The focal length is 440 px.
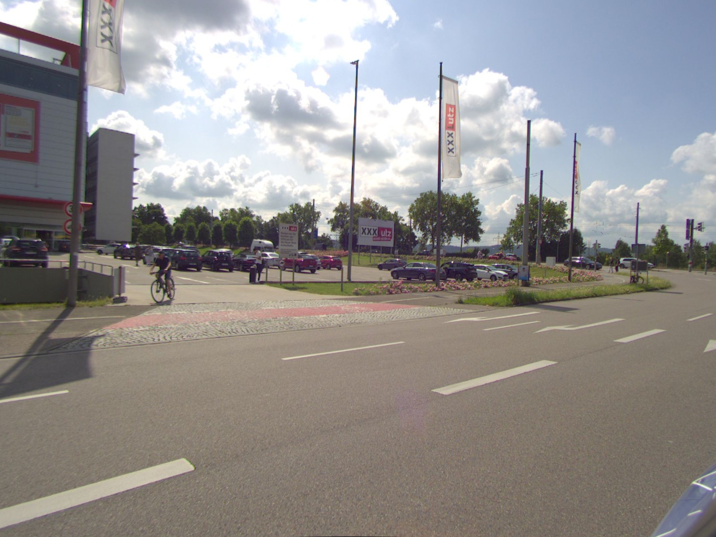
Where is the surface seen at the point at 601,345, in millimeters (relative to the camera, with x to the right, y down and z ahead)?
(4677, 1428, 8658)

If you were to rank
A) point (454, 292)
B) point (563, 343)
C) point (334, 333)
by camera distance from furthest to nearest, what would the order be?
point (454, 292) → point (334, 333) → point (563, 343)

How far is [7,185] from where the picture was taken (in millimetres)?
56978

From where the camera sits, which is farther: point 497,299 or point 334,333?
point 497,299

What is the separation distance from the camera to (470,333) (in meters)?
10.4

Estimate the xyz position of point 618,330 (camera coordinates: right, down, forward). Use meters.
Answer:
(6.21, 1.42, 10.71)

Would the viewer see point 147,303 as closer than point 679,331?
No

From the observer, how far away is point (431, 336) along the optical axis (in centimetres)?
964

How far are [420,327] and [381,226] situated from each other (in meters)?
62.7

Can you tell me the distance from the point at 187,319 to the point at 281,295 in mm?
6748

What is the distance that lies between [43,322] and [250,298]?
7249 millimetres

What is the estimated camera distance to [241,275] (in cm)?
2897

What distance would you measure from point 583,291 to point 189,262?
81.4ft

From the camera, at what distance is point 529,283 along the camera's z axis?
27233 millimetres

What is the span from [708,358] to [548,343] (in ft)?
8.10

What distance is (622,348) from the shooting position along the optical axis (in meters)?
8.33

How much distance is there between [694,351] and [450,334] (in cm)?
441

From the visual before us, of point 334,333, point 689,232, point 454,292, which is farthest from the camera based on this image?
point 689,232

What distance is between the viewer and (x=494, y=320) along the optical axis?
13.1 m

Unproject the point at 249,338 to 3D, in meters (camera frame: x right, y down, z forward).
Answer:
(-2.26, 1.40, 9.29)

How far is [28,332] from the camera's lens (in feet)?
28.3

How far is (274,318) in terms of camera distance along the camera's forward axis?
12.0 m

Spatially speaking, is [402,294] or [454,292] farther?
[454,292]
